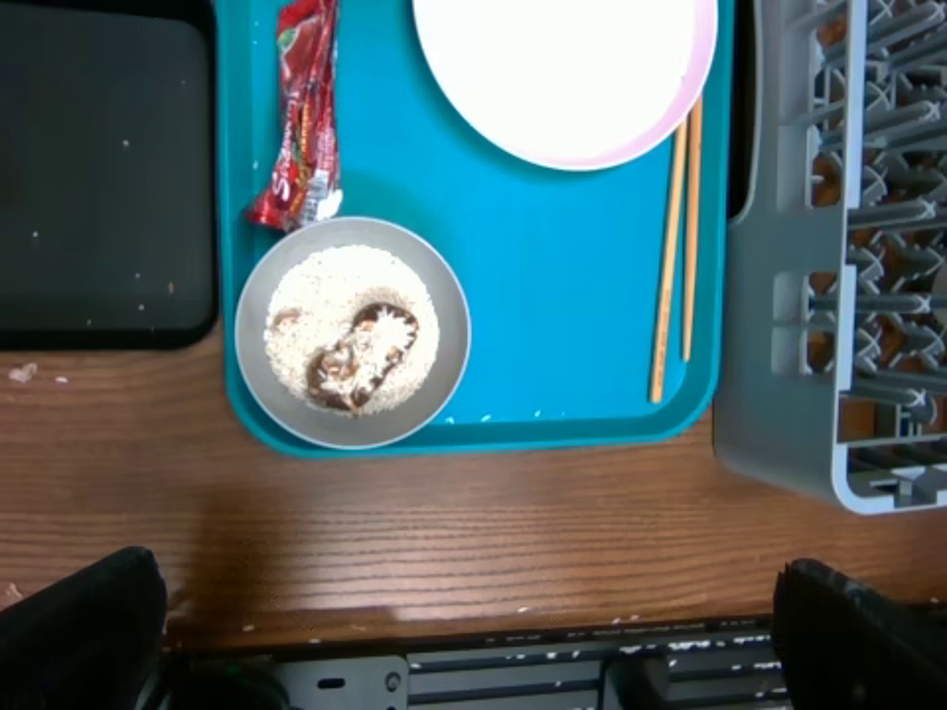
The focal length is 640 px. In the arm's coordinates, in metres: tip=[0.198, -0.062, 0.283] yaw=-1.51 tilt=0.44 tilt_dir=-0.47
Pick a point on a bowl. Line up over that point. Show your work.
Bowl: at (332, 430)
Where the gripper would land: (356, 381)
Gap right in the image ≈ -0.014 m
Gap up in the image ≈ -0.025 m
Image right, in the arm's axes = (cos(yaw), sin(yaw)) = (cos(-1.51), sin(-1.51)) = (0.061, -0.998)
Image up, in the arm's axes = (-sin(yaw), cos(yaw)) = (0.998, 0.061)
Move = gap right × image right + gap up × image up = -0.014 × (0.061, -0.998) + (-0.025) × (0.998, 0.061) = (-0.026, 0.012) m
New position = tip + move = (0.198, -0.062) + (-0.026, 0.012) = (0.172, -0.050) m
Distance to move = √((-0.026)² + 0.012²) = 0.029 m
Lined up before the move (within 0.02 m)? 0.029 ≥ 0.02, so no
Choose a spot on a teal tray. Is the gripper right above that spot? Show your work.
Teal tray: at (545, 235)
Where the gripper would land: (356, 381)
Gap right in the image ≈ 0.116 m
Gap up in the image ≈ 0.085 m
Image right, in the arm's axes = (cos(yaw), sin(yaw)) = (cos(-1.51), sin(-1.51)) = (0.061, -0.998)
Image up, in the arm's axes = (-sin(yaw), cos(yaw)) = (0.998, 0.061)
Move = gap right × image right + gap up × image up = 0.116 × (0.061, -0.998) + 0.085 × (0.998, 0.061) = (0.092, -0.111) m
New position = tip + move = (0.198, -0.062) + (0.092, -0.111) = (0.290, -0.173) m
Distance to move = √(0.092² + (-0.111)²) = 0.144 m
Lined up (within 0.02 m)? 0.144 ≥ 0.02, so no
